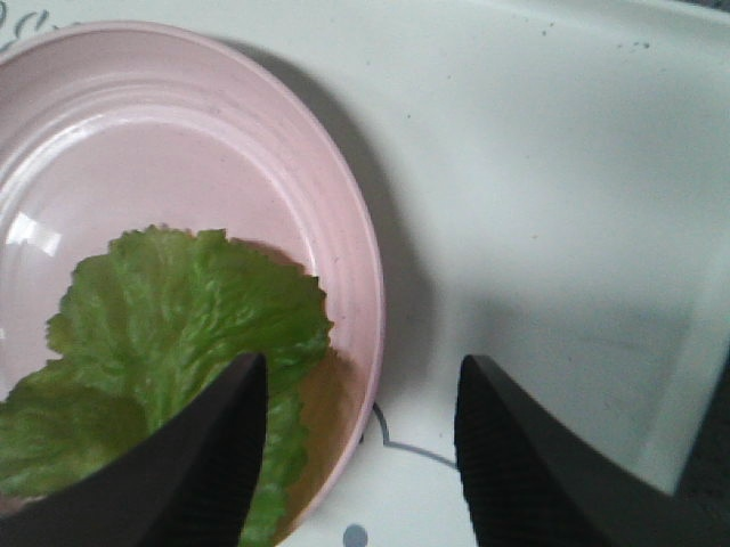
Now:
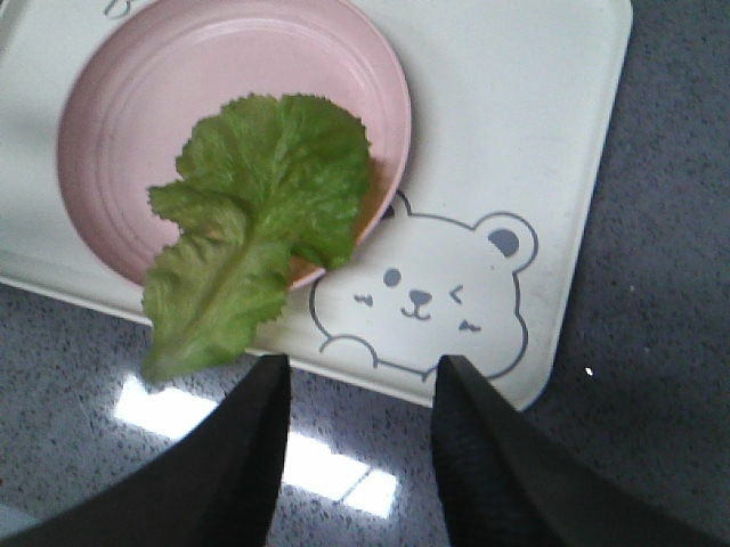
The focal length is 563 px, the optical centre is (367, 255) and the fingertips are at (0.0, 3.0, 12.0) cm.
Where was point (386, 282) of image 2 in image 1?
[346, 544]
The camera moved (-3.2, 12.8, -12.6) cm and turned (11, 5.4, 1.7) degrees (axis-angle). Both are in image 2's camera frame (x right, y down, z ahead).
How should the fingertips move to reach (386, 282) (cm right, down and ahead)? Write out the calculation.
Match in image 1: (346, 544)
Lens distortion: small
With the camera's turn undone = (346, 544) rotated by (-11, -5.4, -1.7) degrees = (298, 702)
Shift in y = 702 - 282 = 420 px
Pixels from centre = 702 - 255 = 447 px
Depth = (focal length * move down - pixels from centre * move ahead) / shift = (563 * 12.8 - 447 * (-12.6)) / 420 = (7206.4 - (-5632.2)) / 420 = 12838.6 / 420 = 30.6 cm
Right of the camera = (x - centre x) * depth / focal length = (386 - 367) * 30.6 / 563 = 1.0 cm
Down from the camera = (y - centre y) * depth / focal length = (282 - 255) * 30.6 / 563 = 1.5 cm
Offset = (right, down, depth) - fingertips = (1.0, 1.5, 30.6) - (0.0, 3.0, 12.0) = (1.0, -1.5, 18.6) cm
Between the fingers? no
